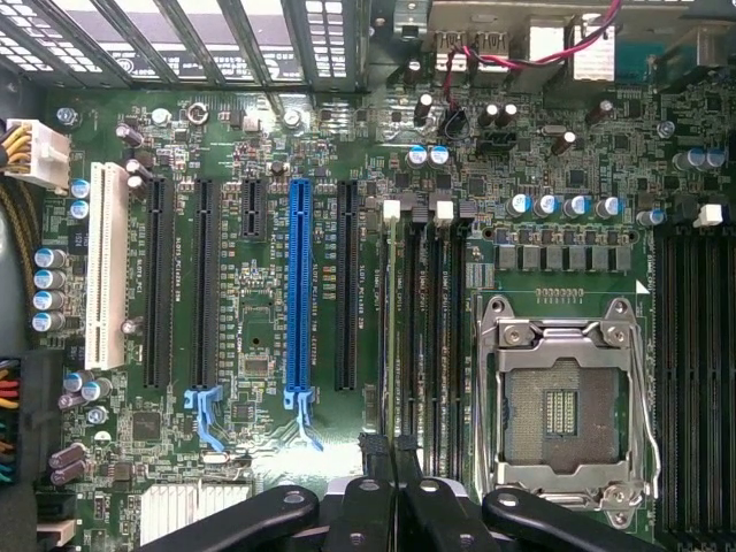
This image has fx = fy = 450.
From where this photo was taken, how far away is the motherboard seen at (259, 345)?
20.2 cm
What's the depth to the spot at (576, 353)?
19.7 cm
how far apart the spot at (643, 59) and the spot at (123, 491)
30.3 cm
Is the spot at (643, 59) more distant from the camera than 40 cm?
nope
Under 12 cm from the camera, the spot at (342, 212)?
nope
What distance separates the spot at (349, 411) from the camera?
20.1 cm
